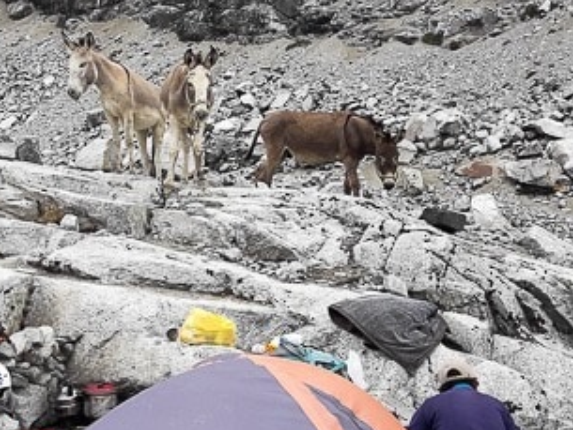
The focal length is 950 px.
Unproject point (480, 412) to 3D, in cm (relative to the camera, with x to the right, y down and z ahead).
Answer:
(152, 156, 766)

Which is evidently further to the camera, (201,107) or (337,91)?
(337,91)

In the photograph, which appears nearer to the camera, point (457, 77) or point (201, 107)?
point (201, 107)

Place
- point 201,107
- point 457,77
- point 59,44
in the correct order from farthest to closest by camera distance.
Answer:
point 59,44 > point 457,77 > point 201,107

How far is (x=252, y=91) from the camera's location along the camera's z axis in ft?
104

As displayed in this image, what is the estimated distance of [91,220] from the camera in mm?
13296

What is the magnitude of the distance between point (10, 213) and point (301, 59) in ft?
70.4

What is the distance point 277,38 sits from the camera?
34.9 metres

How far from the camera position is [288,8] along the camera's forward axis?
116 ft

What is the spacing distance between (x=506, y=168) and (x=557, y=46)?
7.10 meters

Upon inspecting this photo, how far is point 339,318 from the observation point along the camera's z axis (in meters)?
10.2

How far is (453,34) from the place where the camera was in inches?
1261

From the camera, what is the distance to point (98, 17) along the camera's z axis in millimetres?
38324

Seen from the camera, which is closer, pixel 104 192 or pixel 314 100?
pixel 104 192

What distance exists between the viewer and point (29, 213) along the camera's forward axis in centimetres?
1301

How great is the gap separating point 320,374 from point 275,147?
12.6 meters

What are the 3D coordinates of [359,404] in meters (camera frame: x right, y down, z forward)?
(0.51, 1.33, 6.77)

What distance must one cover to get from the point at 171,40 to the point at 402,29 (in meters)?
9.07

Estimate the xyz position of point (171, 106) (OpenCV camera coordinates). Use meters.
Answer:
(-1.89, -1.80, 15.58)

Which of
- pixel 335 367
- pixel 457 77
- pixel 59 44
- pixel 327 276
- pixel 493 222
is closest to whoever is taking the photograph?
pixel 335 367

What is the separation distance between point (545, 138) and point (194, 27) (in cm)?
1517

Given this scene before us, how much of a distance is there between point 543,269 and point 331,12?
22733mm

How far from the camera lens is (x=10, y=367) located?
9.05 metres
